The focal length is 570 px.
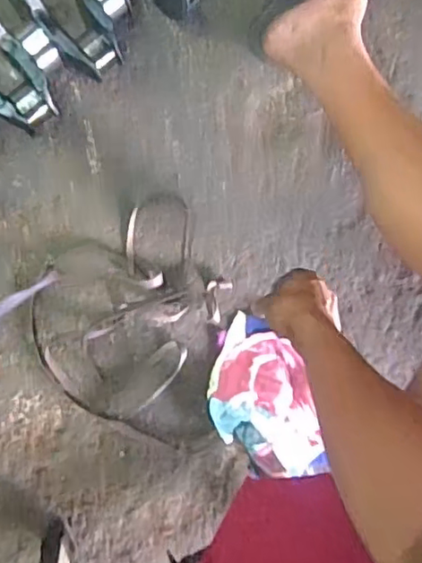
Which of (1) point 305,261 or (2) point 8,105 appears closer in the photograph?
(2) point 8,105

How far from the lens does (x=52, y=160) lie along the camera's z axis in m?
0.715

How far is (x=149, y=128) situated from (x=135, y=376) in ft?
1.055

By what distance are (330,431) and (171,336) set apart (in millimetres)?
342

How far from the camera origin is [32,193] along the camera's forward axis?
715 millimetres

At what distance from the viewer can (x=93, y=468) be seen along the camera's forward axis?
0.768 metres

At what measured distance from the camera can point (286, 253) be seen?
78.2 centimetres

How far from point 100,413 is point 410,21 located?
68.4 cm

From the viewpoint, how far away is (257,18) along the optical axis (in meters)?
0.739

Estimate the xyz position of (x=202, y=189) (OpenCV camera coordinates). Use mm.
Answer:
(-12, -128, 753)

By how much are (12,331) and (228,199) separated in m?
0.325

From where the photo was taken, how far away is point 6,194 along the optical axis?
2.318 feet

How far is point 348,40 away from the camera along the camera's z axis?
660 millimetres

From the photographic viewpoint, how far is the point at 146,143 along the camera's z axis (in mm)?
734

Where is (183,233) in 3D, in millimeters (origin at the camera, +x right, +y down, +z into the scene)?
(-38, -69, 753)

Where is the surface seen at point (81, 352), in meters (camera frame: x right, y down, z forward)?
(-0.167, 0.082, 0.743)

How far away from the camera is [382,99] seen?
60.7 centimetres

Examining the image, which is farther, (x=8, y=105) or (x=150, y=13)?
(x=150, y=13)

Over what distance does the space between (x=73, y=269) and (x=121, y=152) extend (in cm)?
16.3

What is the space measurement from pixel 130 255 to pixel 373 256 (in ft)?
1.091
